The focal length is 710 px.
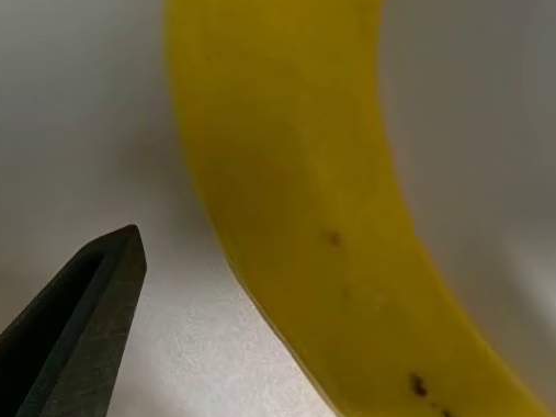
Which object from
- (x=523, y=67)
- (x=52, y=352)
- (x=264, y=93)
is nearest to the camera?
(x=52, y=352)

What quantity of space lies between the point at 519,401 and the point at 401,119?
62 millimetres

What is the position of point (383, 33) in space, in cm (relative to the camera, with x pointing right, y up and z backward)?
(2.2, 3.5, -14.7)

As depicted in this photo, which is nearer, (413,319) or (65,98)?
(413,319)

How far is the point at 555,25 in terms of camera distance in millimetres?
145

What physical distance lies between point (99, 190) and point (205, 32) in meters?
0.054

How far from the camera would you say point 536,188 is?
0.501 ft

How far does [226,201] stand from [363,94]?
0.093 feet

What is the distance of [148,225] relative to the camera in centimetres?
15.6

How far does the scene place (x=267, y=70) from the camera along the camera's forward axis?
0.112m

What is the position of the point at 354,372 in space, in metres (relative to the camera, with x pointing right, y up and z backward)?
(0.013, -0.028, -0.121)

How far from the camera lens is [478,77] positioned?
14.8 cm

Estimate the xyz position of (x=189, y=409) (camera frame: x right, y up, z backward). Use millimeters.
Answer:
(-20, -47, -165)

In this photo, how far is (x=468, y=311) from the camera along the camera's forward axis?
0.521ft

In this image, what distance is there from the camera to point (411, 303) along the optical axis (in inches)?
4.69

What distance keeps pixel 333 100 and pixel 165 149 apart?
5.0 cm

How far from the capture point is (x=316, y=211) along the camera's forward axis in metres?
0.115

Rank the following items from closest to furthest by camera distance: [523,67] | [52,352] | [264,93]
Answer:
[52,352]
[264,93]
[523,67]

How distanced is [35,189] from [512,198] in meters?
0.102

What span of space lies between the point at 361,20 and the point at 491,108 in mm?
47

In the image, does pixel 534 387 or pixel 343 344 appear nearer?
pixel 343 344

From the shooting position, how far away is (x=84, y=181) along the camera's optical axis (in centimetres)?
15.5

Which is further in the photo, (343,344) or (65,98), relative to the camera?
(65,98)
